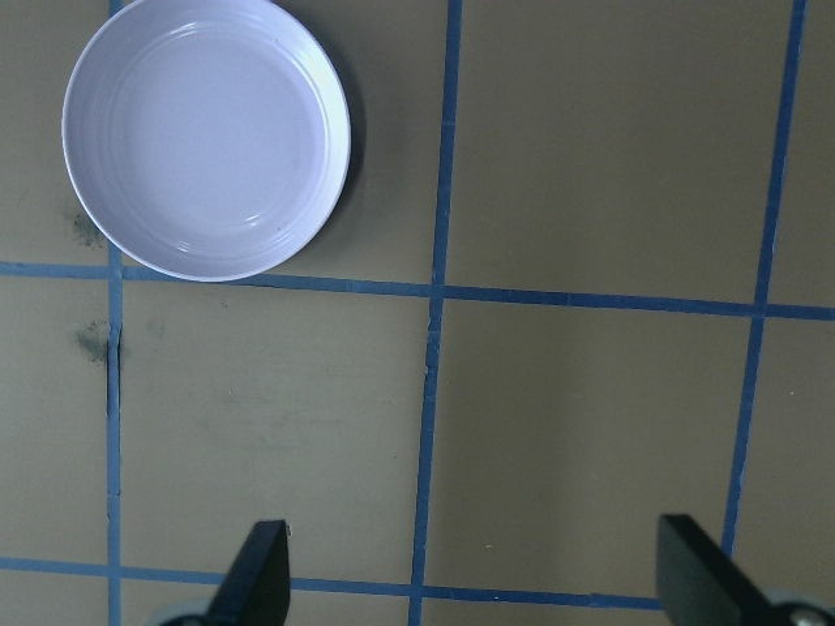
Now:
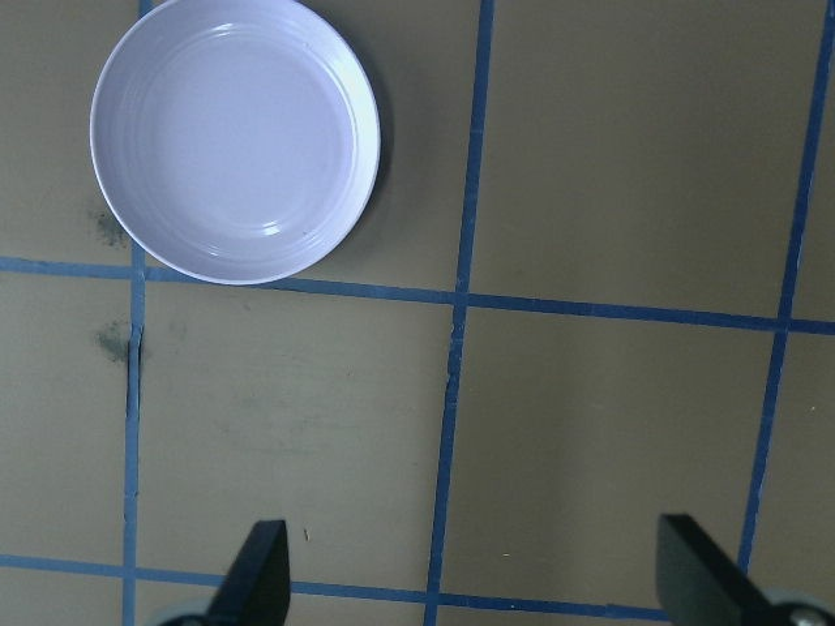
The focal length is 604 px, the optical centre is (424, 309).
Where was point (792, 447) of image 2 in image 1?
[772, 433]
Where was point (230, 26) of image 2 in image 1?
[198, 25]
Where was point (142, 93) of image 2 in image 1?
[114, 93]
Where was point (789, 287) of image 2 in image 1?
[766, 272]
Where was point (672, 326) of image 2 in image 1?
[649, 314]
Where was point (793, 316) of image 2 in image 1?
[770, 301]
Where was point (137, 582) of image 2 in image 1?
[123, 581]
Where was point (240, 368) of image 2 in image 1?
[219, 365]
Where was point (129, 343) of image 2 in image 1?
[108, 343]
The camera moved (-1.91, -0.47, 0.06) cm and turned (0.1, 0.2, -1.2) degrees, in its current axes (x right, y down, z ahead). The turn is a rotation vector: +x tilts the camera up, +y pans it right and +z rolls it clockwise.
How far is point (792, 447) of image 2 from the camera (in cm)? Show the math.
In image 1: (772, 433)
Lens distortion: small
Without the rotation = (772, 433) rotated by (-0.1, -0.2, 1.2) degrees = (767, 441)
Disparity in x = 767 - 792 = -25 px
Pixels from centre = 767 - 424 = 343 px
Depth = (focal length * move right - pixels from centre * move ahead) / disparity = (604 * (-1.91) - 343 * 0.06) / (-25) = (-1153.64 - 20.58) / (-25) = -1174.22 / (-25) = 47.0 cm
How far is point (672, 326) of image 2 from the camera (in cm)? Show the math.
In image 1: (649, 314)
Lens distortion: small
Without the rotation = (649, 314) rotated by (-0.1, -0.2, 1.2) degrees = (646, 320)
Disparity in x = 646 - 672 = -26 px
Pixels from centre = 646 - 424 = 222 px
Depth = (focal length * move right - pixels from centre * move ahead) / disparity = (604 * (-1.91) - 222 * 0.06) / (-26) = (-1153.64 - 13.32) / (-26) = -1166.96 / (-26) = 44.9 cm
